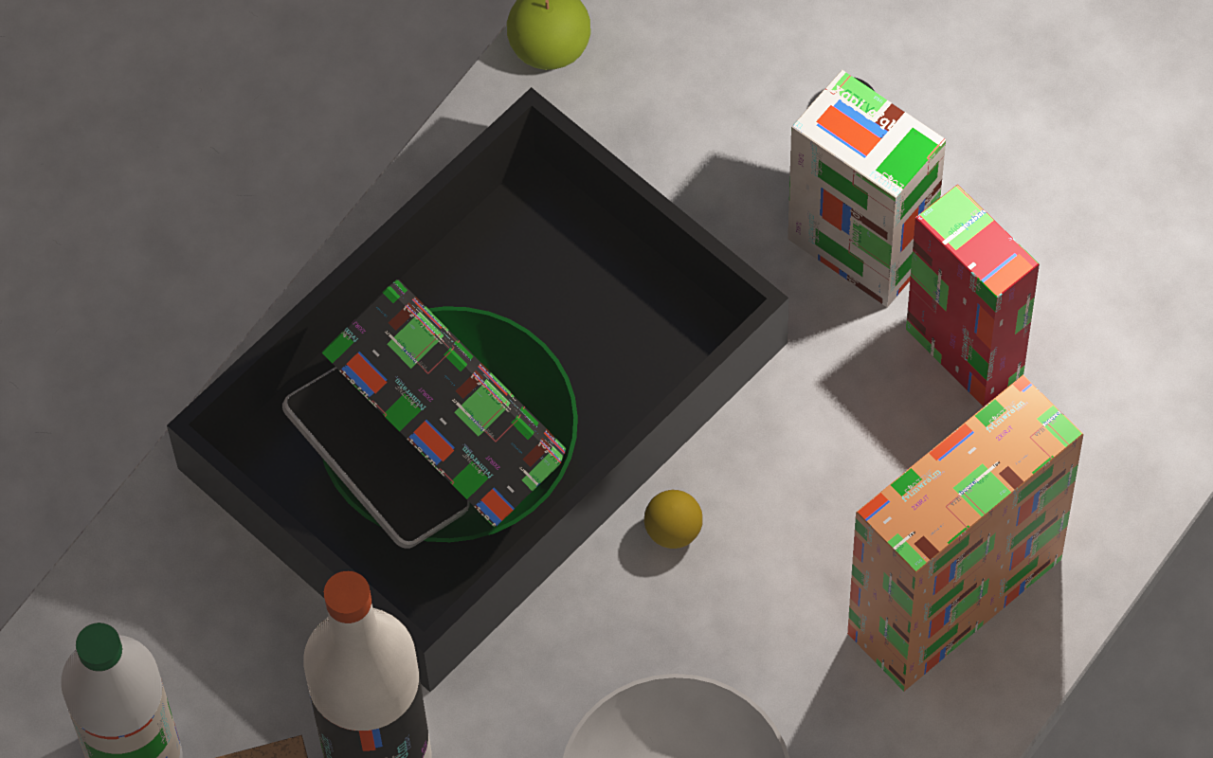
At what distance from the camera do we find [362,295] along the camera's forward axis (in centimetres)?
329.5

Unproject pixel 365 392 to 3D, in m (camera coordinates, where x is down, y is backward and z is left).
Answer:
(0.010, -3.121, 0.169)

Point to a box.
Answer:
(970,295)

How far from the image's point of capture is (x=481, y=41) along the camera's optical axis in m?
4.460

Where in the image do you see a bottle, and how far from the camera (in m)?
(117, 697), 3.007 m

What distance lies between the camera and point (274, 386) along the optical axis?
327.8 cm

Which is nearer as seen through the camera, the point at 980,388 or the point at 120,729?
the point at 120,729

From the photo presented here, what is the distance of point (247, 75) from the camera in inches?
175.16

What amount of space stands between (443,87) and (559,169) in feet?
3.583

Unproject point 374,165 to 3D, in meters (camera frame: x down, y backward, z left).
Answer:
(-0.212, -4.401, 0.230)

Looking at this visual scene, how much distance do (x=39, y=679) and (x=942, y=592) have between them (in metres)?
0.658

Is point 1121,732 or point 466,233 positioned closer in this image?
point 466,233

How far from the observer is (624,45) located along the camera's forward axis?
3416mm

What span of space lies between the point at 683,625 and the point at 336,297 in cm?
35.2

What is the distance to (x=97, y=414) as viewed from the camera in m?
4.289

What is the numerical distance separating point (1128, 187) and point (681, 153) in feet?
1.110

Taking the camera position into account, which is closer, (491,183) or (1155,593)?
(491,183)

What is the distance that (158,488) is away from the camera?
3262 mm

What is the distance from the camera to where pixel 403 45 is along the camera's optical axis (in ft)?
14.632
